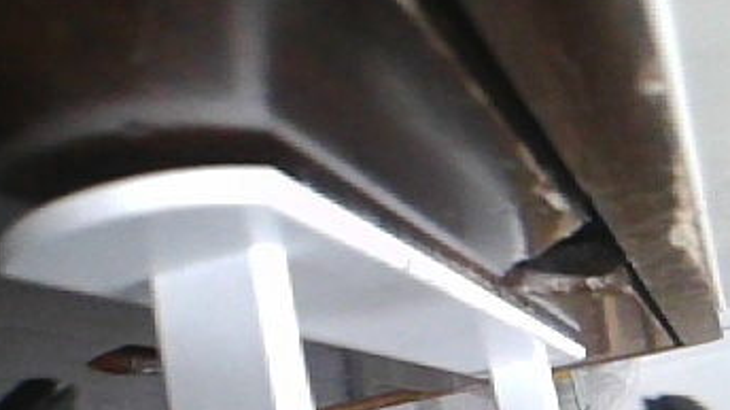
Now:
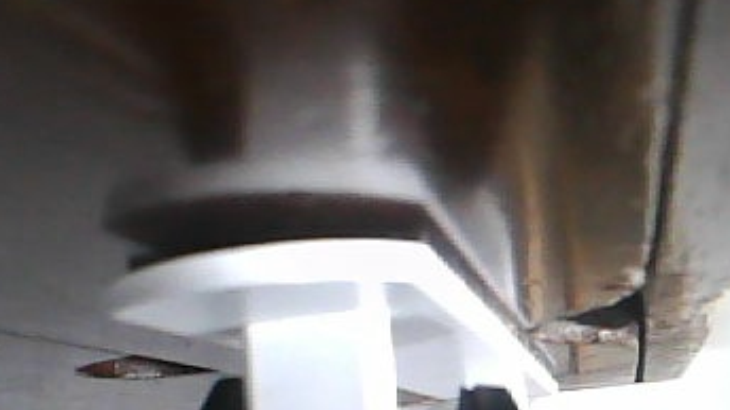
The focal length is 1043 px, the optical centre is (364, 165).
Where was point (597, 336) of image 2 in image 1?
[585, 284]
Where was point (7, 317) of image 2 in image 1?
out of view
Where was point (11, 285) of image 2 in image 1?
out of view
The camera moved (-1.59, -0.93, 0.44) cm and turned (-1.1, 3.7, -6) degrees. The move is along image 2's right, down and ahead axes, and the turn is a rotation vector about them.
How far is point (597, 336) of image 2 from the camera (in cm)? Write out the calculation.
Same point in image 1: (585, 284)
Lens distortion: small
Without the rotation = (585, 284) rotated by (1.1, -3.7, 6) degrees = (503, 281)
Parallax in x = 503 - 597 = -94 px
Pixels from centre = 503 - 364 = 139 px
Depth = (focal length * move right - pixels from centre * move ahead) / parallax = (1043 * (-1.59) - 139 * 0.44) / (-94) = (-1658.37 - 61.16) / (-94) = -1719.53 / (-94) = 18.3 cm
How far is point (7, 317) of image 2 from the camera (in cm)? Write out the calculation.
Same point in image 1: out of view, so can't triangulate
Depth by eye ≈ 12.2 cm
